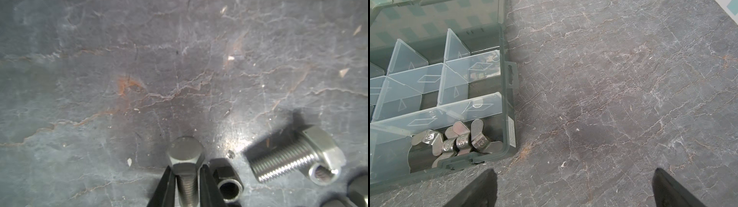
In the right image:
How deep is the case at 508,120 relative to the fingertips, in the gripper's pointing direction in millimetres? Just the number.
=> 98
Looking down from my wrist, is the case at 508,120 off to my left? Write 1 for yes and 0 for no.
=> 1
